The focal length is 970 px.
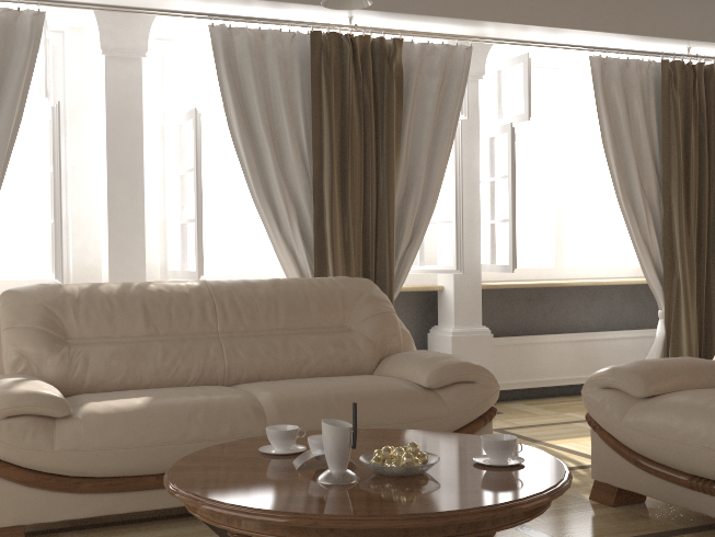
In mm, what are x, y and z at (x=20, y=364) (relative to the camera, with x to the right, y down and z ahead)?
(-1342, 381, 3815)

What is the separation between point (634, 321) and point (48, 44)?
443 cm

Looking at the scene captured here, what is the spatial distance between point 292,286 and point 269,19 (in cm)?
150

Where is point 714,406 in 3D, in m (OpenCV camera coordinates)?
(1.24, 0.48, 3.41)

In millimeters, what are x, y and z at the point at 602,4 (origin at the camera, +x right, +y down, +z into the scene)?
(1453, -1562, 5825)

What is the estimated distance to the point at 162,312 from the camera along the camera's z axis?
414 centimetres

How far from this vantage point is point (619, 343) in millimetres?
6888

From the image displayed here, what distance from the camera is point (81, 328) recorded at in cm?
398

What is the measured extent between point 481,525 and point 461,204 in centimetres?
358

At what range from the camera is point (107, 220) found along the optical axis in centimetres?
513

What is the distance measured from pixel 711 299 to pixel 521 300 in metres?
1.20

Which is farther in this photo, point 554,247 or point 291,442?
point 554,247

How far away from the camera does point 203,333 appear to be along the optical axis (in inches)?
165

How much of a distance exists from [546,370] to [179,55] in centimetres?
318

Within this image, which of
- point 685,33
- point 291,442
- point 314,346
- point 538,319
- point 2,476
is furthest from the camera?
point 538,319

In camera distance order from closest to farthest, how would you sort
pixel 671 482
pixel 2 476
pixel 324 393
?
pixel 2 476 < pixel 671 482 < pixel 324 393

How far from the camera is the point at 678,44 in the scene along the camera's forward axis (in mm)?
6219

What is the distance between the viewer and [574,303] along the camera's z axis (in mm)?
6857

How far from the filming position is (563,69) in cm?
695

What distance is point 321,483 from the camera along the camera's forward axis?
102 inches

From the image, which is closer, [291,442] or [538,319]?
[291,442]

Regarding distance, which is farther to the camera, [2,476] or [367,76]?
[367,76]

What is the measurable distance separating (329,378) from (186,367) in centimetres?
60
